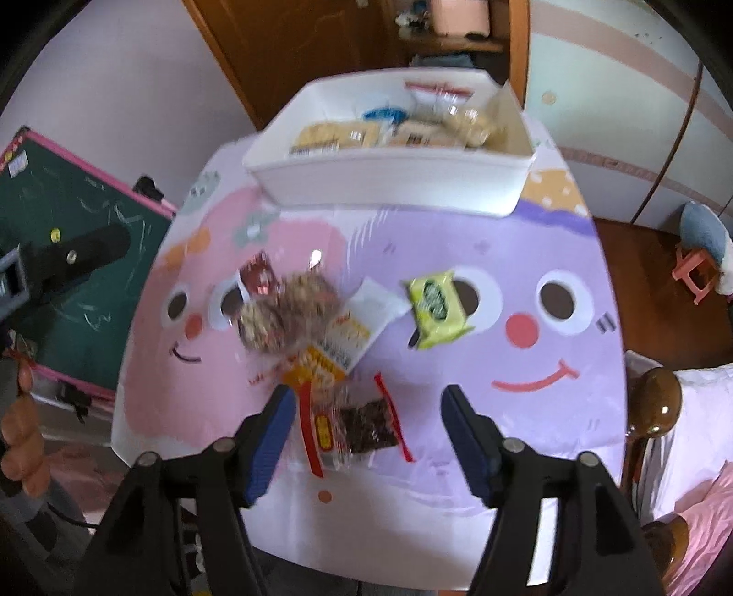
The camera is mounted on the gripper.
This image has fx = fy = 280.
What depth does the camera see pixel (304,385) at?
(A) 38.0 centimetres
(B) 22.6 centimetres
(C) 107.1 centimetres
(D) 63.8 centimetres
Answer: B
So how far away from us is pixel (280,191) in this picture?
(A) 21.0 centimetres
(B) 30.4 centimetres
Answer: B
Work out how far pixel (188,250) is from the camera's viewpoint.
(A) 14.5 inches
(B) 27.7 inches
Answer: A
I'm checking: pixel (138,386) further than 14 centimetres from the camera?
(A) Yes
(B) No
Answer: A
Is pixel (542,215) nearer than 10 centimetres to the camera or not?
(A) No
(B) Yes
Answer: A
